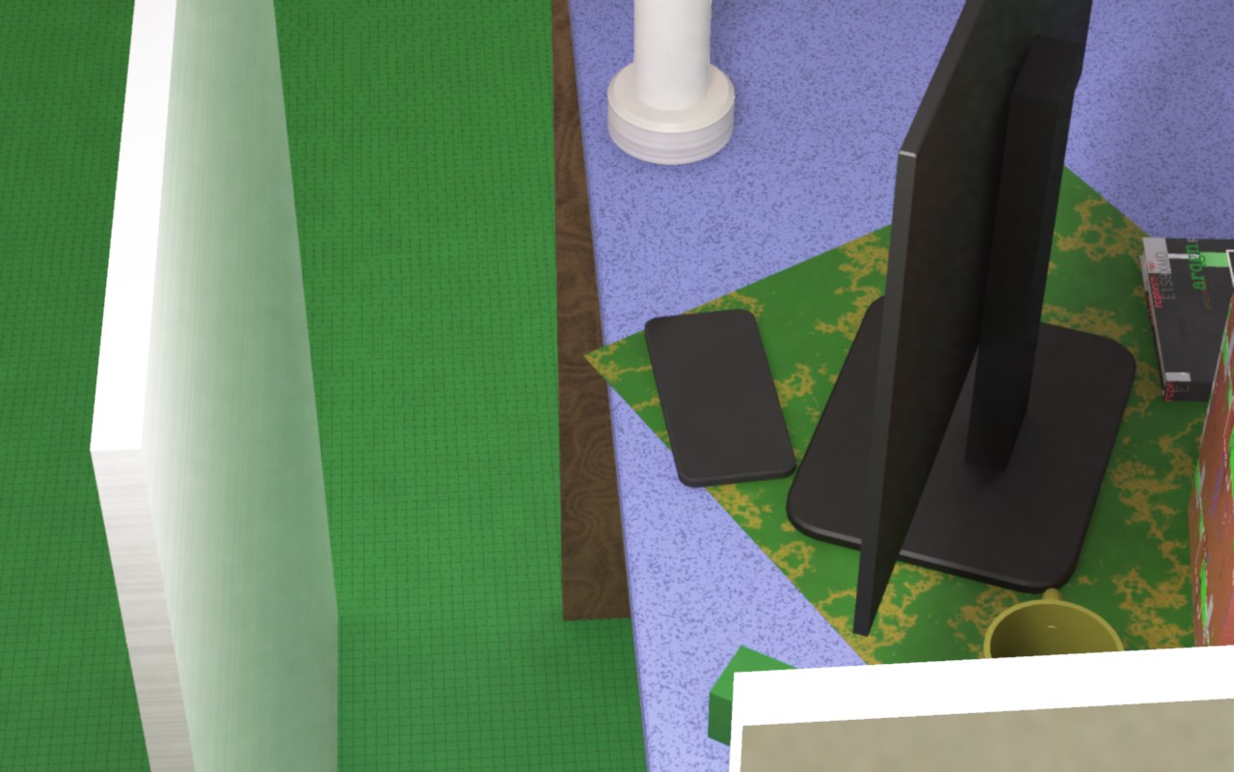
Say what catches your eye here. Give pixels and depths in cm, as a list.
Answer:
- phone [718,399]: 160.7 cm

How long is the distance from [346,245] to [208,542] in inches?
61.59

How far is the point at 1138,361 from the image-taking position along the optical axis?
1644mm

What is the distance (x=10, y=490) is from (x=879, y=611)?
134.1 centimetres

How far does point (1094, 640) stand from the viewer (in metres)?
1.357

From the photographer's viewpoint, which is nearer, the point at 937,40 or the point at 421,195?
the point at 937,40

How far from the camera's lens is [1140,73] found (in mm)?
1859

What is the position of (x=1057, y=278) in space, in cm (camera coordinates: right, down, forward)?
(28.1, -6.9, 170.1)

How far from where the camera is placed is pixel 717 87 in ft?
5.868

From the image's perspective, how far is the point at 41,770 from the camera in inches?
92.96

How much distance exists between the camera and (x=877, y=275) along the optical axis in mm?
1702

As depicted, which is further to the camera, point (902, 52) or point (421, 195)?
point (421, 195)

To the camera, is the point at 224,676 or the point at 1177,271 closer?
the point at 224,676

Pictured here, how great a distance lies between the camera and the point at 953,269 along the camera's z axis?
1339 millimetres

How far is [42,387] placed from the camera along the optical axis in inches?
107.02

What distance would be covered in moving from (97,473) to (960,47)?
0.425 meters

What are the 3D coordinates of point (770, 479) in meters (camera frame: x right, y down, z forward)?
(0.090, 0.055, 1.567)

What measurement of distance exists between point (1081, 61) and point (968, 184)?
0.395m
